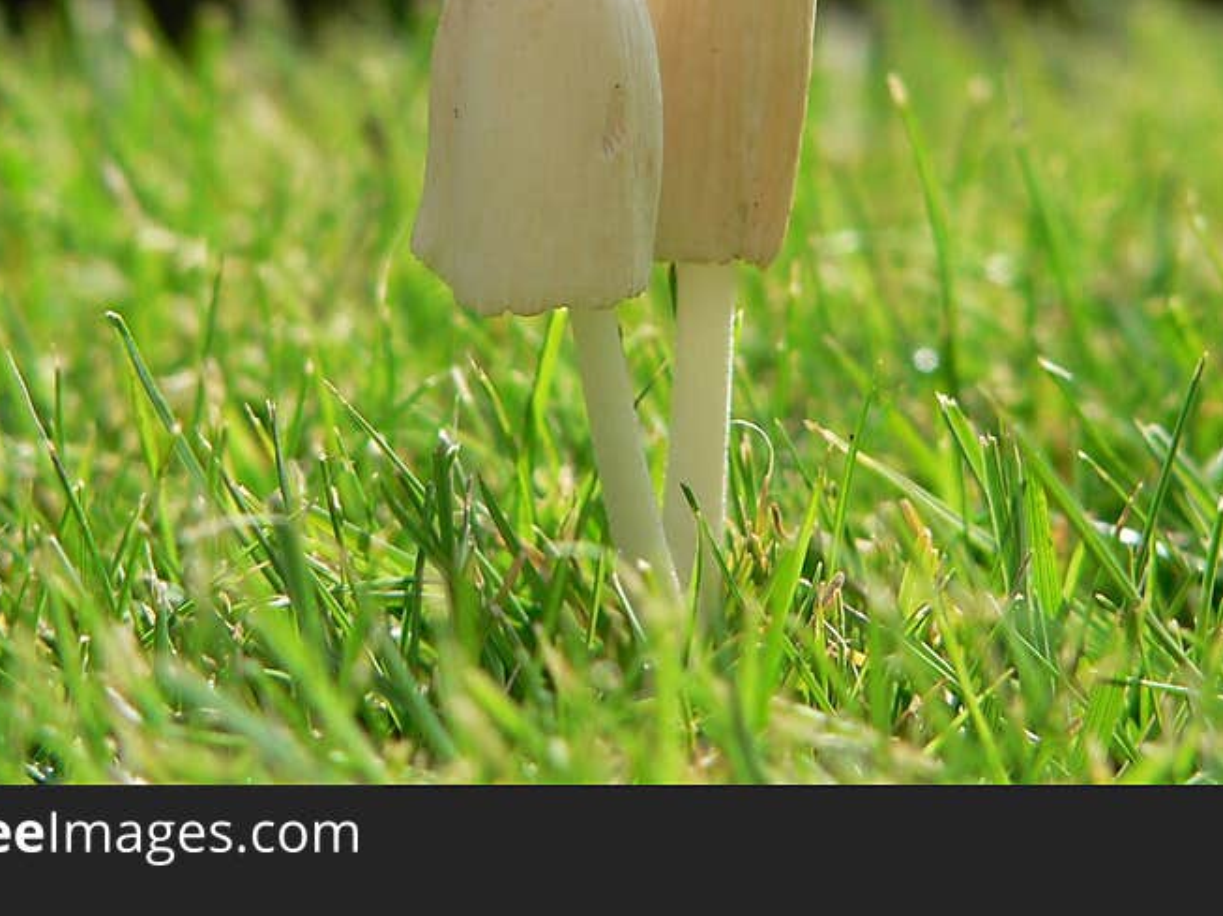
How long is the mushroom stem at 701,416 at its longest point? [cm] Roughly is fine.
Around 4 centimetres, longest side.
